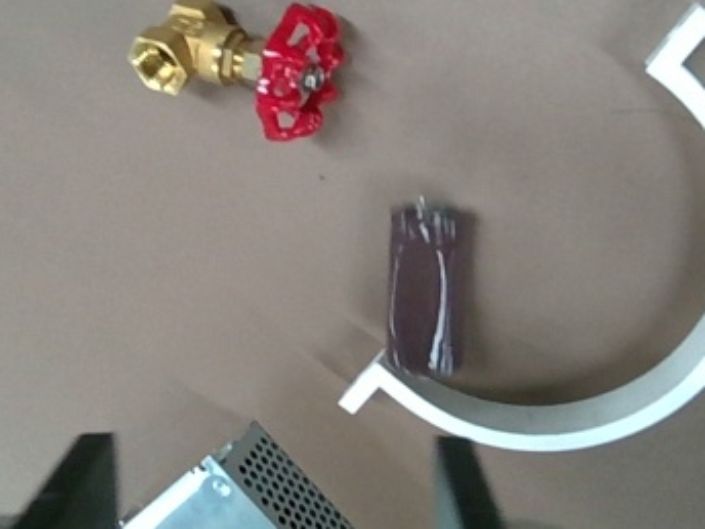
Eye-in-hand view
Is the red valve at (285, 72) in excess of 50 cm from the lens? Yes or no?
No
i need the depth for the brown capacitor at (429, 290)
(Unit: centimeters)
Maybe 30.7 cm.
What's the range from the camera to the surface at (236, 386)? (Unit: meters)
Its depth is about 0.367 m.
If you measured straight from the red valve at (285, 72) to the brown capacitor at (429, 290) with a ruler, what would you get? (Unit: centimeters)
It's about 9.9 cm.
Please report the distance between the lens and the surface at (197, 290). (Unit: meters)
Maybe 0.357 m.
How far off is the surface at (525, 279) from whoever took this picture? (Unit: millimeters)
Its depth is about 316 mm.
